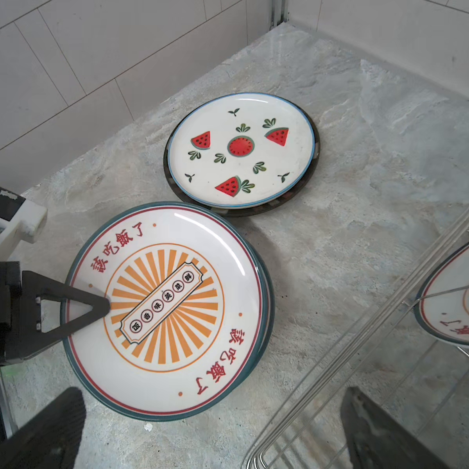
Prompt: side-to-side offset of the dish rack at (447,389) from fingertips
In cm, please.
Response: For the dish rack at (447,389): 22.9 centimeters to the right.

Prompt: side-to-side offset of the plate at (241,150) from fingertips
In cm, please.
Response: For the plate at (241,150): 5.8 centimeters to the right.

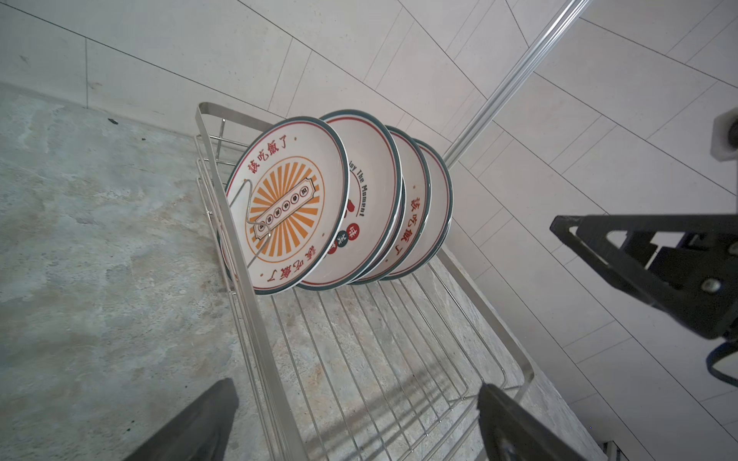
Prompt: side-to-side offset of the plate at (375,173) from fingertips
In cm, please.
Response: For the plate at (375,173): 2.3 centimeters to the right.

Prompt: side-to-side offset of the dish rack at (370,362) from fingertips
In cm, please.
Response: For the dish rack at (370,362): 2.1 centimeters to the right.

